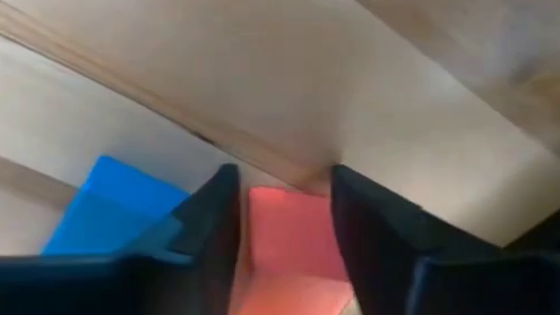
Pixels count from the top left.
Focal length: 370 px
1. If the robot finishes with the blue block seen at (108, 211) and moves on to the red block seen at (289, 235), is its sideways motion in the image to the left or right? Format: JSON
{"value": "right"}
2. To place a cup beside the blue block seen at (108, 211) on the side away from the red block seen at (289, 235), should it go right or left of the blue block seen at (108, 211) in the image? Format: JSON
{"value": "left"}
